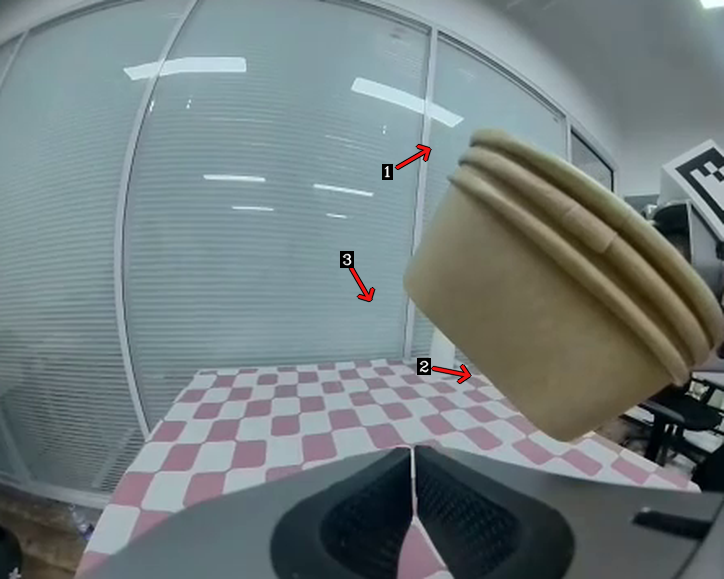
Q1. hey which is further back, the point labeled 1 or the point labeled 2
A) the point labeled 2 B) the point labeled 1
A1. B) the point labeled 1

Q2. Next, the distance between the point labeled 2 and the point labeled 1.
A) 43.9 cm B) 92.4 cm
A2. B) 92.4 cm

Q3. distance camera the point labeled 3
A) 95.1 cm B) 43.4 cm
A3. A) 95.1 cm

